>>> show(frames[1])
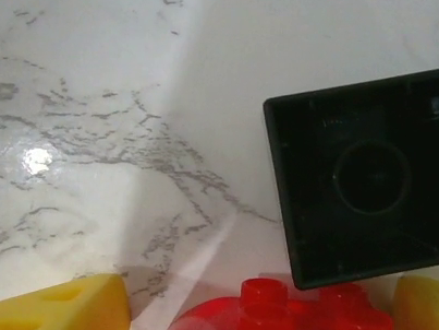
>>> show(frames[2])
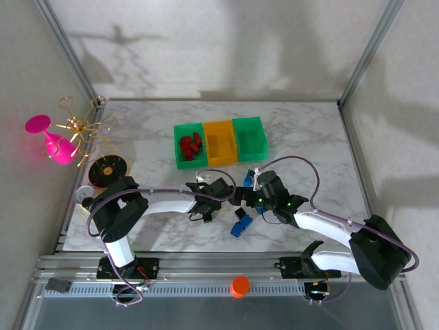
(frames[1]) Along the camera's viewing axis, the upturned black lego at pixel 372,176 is 7.0 centimeters out.
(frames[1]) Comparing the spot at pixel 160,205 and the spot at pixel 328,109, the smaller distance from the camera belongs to the spot at pixel 328,109.
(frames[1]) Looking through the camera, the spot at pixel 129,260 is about 9.5 centimeters away.
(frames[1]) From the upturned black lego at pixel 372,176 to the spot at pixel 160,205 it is 4.6 centimeters.
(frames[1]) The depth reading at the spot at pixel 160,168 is 9.4 centimeters.
